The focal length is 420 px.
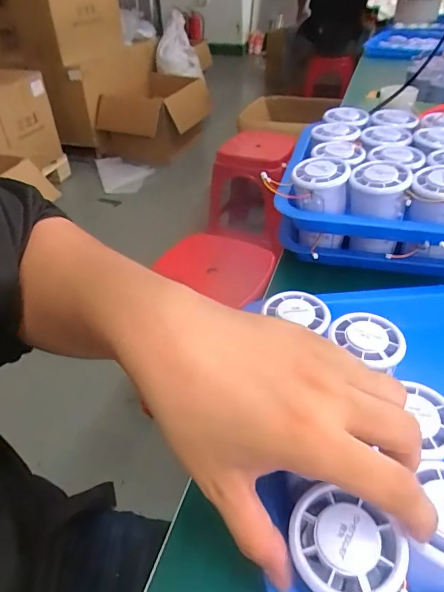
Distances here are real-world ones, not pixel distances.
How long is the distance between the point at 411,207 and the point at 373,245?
74 millimetres

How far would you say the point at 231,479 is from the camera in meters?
0.20

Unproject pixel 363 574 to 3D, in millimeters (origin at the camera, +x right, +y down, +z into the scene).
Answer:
(68, 133, 199)

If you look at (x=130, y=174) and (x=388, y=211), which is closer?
(x=388, y=211)

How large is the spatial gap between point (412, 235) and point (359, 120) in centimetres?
20.5

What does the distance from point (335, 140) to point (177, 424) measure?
0.39 meters

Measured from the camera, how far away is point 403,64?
1336mm

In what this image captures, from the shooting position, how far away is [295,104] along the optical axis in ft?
6.94

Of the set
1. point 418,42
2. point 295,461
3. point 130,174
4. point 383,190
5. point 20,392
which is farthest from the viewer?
point 130,174

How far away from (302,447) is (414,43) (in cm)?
149.1

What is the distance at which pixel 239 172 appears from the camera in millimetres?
1624

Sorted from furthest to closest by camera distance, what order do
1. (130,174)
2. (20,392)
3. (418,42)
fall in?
(130,174), (418,42), (20,392)

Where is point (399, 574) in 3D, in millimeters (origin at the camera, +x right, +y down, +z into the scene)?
(85, 133, 200)

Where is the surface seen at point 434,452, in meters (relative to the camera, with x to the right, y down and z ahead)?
(0.125, 0.093, 0.246)

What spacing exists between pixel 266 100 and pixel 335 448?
249.7cm

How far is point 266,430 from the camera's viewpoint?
18.7cm

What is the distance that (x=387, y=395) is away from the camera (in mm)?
209

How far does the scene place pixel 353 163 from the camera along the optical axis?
431 millimetres

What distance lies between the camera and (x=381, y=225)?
0.39 m

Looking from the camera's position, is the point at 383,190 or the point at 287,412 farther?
the point at 383,190

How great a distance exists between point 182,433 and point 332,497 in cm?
9.4

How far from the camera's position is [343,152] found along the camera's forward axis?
44.2cm

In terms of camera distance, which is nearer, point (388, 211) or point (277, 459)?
point (277, 459)
